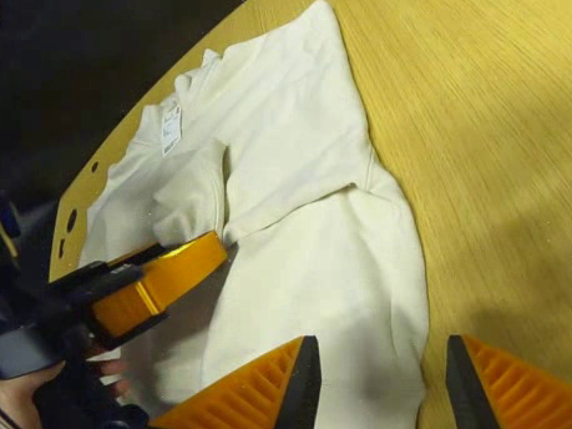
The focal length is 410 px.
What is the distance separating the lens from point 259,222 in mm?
303

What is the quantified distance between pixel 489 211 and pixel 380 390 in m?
0.128

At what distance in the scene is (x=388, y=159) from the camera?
0.257 m

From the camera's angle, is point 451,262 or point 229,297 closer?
point 451,262

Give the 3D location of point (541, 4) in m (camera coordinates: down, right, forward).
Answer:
(-0.168, 0.176, 0.202)

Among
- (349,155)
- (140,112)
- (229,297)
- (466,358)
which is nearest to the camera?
(466,358)

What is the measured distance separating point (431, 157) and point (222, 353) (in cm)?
22.0

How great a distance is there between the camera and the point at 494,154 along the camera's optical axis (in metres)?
0.204

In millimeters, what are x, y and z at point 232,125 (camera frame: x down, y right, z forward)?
(-99, -56, 389)

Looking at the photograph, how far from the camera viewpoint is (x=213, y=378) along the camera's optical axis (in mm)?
287

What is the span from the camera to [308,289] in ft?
0.829

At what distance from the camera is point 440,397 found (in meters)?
0.181

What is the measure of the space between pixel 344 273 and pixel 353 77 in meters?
0.184

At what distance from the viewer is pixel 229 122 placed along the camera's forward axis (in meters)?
0.394

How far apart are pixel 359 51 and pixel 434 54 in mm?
80

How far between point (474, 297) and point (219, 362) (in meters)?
0.195

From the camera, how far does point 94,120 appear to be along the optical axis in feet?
2.189

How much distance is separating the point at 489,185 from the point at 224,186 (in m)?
0.224

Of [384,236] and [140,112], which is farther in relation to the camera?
[140,112]

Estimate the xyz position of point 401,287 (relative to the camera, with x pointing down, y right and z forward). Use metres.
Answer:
(0.047, 0.063, 0.213)

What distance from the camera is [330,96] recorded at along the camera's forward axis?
0.971 feet

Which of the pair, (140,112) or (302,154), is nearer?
(302,154)

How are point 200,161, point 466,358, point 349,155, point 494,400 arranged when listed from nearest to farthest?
point 494,400 < point 466,358 < point 349,155 < point 200,161
